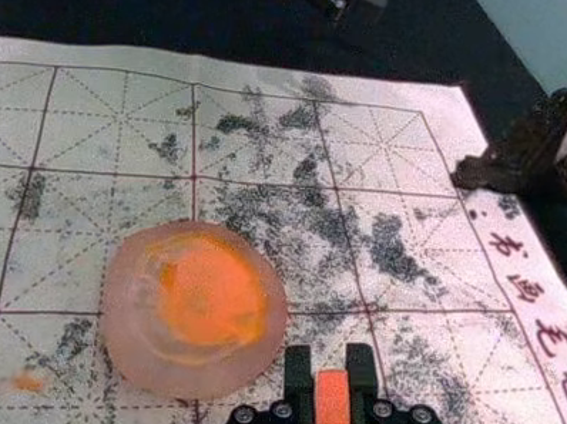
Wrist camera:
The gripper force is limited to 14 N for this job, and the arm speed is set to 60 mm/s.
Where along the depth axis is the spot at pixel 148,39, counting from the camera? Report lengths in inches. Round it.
18 inches.
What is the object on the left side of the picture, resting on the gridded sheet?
It is a round, pale pinkish dish with an orange patch in its middle.
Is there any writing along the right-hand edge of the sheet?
Yes, there is.
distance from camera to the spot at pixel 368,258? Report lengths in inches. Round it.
14 inches.
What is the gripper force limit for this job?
The gripper force limit is 14 N.
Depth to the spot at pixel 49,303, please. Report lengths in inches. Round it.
12 inches.
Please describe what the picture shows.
A dark gripper with an orange piece between its fingers is seen above a white practice sheet with a grid, dark smudges and a round pinkish dish with orange in it.
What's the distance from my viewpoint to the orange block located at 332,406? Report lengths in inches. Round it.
6 inches.
